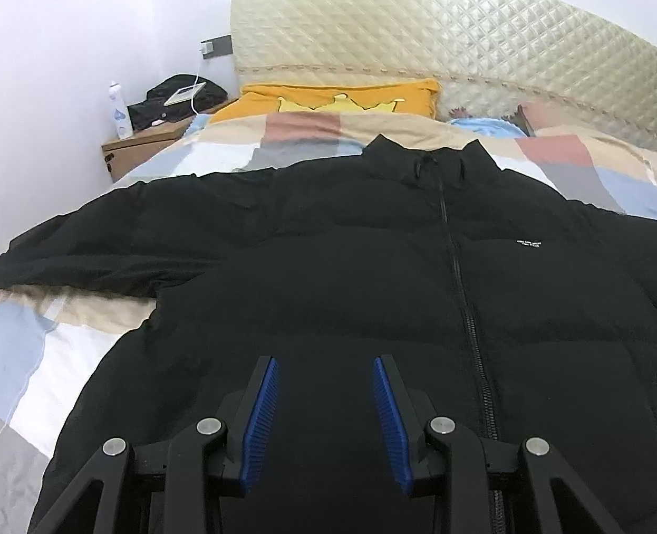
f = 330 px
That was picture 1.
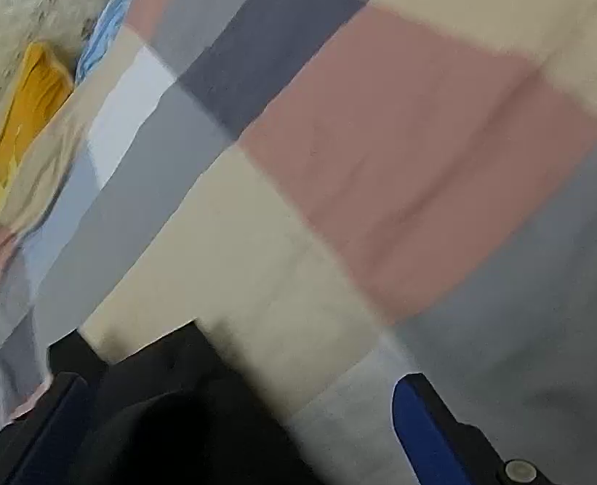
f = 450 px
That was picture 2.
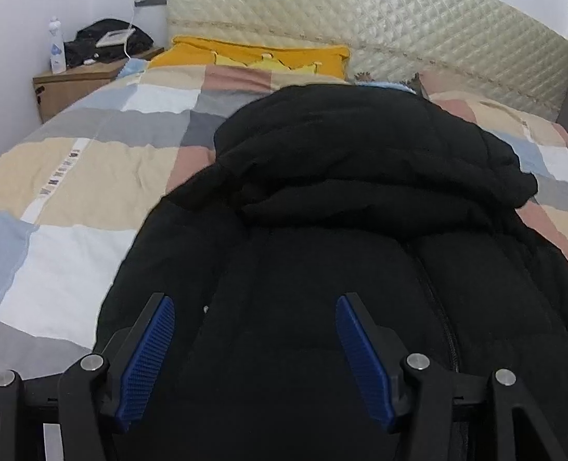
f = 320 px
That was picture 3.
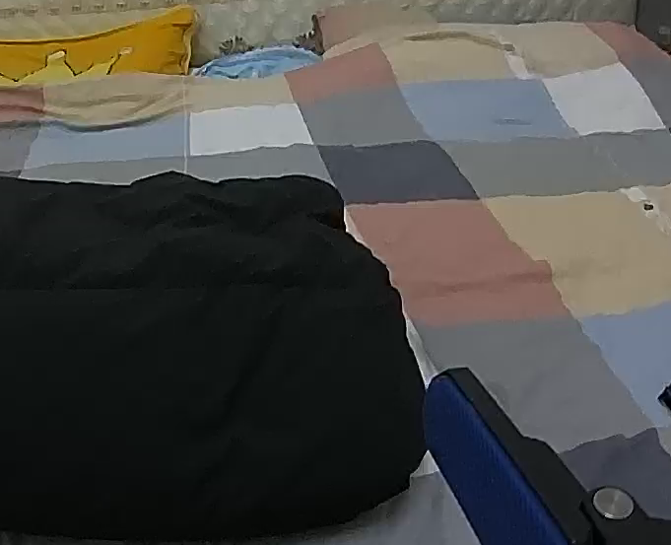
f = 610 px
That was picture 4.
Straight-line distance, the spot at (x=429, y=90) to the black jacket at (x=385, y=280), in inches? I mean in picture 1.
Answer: 31.1 inches.
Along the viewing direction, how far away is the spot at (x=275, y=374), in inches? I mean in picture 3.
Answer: 7.9 inches.
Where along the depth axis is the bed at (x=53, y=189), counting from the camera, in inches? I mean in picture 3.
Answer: 15.6 inches.
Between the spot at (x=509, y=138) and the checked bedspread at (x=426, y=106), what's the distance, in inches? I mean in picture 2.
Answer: 2.5 inches.
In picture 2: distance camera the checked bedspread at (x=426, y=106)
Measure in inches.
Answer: 10.9 inches.
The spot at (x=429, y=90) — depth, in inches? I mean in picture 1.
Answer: 31.9 inches.
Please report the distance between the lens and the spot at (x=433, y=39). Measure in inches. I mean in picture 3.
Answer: 36.9 inches.
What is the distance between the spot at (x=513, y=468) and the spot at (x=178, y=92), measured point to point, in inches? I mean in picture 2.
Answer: 19.8 inches.
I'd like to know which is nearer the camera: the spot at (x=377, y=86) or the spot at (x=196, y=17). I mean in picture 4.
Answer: The spot at (x=377, y=86).
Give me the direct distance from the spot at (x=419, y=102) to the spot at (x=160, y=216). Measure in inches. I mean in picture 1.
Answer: 27.4 inches.
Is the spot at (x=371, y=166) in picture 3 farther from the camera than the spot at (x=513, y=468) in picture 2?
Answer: Yes.
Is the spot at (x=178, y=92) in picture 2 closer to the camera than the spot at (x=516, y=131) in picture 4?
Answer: Yes.
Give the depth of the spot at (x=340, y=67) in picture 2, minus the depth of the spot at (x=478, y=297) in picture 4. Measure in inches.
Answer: -10.1 inches.
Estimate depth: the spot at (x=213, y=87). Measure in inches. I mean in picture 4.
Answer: 41.0 inches.
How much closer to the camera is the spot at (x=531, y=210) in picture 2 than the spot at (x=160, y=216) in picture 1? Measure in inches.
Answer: 5.9 inches.
